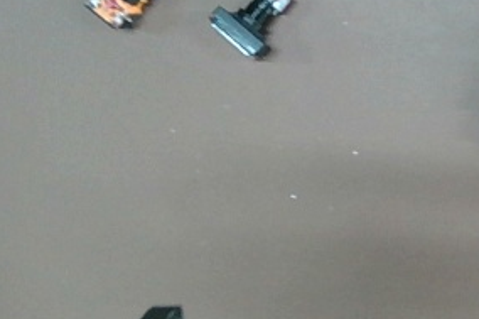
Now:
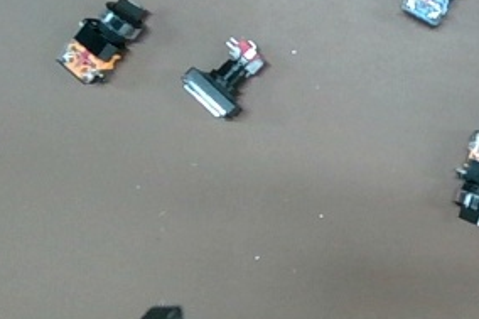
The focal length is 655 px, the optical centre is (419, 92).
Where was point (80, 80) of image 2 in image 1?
[109, 24]
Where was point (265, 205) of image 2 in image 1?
[299, 143]
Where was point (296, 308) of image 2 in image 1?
[334, 244]
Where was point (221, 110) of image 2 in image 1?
[251, 49]
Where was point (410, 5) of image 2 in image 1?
out of view
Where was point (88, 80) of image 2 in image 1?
[117, 24]
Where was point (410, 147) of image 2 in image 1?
[442, 79]
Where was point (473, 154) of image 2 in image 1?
out of view
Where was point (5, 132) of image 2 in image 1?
[39, 81]
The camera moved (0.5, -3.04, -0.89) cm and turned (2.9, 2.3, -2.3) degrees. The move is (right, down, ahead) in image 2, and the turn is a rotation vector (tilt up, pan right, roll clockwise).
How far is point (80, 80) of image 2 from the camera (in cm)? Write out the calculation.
Match in image 1: (109, 24)
Lens distortion: small
Corrected for the turn = (109, 24) rotated by (-2.9, -2.3, 2.3) degrees = (80, 43)
Disparity in y = 43 - 80 = -37 px
Pixels from centre = 43 - 92 = -49 px
Depth = (focal length * move down - pixels from centre * move ahead) / disparity = (655 * (-3.04) - (-49) * (-0.89)) / (-37) = (-1991.2 - 43.61) / (-37) = -2034.81 / (-37) = 55.0 cm
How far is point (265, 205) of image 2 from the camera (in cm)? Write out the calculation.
Match in image 1: (299, 143)
Lens distortion: small
Corrected for the turn = (299, 143) rotated by (-2.9, -2.3, 2.3) degrees = (268, 172)
Disparity in y = 172 - 205 = -33 px
Pixels from centre = 172 - 92 = 80 px
Depth = (focal length * move down - pixels from centre * move ahead) / disparity = (655 * (-3.04) - 80 * (-0.89)) / (-33) = (-1991.2 - (-71.2)) / (-33) = -1920 / (-33) = 58.2 cm
